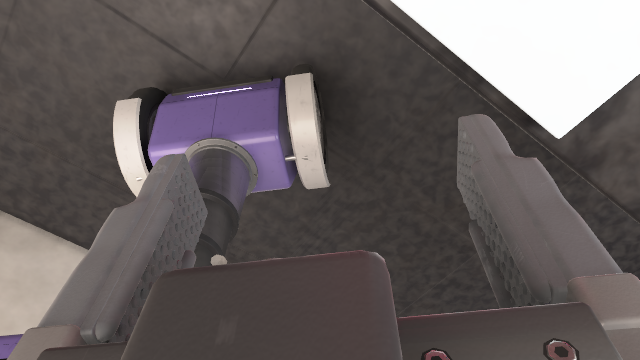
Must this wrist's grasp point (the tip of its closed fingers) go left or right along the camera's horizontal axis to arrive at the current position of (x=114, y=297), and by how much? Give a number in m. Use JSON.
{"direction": "left", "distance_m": 0.049}

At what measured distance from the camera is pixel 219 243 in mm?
862

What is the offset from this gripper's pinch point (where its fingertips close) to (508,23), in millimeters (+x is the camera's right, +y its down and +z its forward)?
(179, -146, 259)

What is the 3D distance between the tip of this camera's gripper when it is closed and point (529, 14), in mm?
356

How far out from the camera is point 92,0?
4.087ft

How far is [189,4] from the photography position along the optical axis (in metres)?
1.25

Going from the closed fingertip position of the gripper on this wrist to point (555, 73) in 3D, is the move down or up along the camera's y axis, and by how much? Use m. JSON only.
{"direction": "up", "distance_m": 0.104}

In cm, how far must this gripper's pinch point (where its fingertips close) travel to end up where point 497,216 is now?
6.8

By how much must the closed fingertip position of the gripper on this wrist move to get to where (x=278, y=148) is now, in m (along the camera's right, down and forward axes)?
(-0.105, -0.074, 0.928)

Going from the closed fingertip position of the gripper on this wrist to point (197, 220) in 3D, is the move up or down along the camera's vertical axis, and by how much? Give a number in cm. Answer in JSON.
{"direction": "down", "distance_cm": 1.9}

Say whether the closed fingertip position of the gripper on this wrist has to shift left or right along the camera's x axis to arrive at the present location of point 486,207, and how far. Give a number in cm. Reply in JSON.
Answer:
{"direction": "right", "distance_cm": 4.6}

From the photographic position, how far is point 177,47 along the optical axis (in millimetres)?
1318

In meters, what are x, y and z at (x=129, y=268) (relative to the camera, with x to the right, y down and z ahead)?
(-0.048, 0.022, 0.109)

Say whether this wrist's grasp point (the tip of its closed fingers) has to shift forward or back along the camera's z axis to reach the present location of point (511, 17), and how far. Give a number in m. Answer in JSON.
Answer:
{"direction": "forward", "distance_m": 0.256}

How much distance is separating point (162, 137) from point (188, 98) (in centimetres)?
14.8

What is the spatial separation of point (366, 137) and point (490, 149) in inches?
53.85

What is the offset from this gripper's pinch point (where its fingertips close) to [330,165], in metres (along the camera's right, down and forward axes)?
(0.036, -0.047, 1.390)

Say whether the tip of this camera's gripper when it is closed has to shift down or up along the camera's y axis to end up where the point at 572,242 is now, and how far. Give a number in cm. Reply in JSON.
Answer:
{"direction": "down", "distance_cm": 1.8}

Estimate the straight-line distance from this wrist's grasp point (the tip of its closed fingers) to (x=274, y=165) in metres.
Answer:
0.96

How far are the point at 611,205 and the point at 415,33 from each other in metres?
1.56
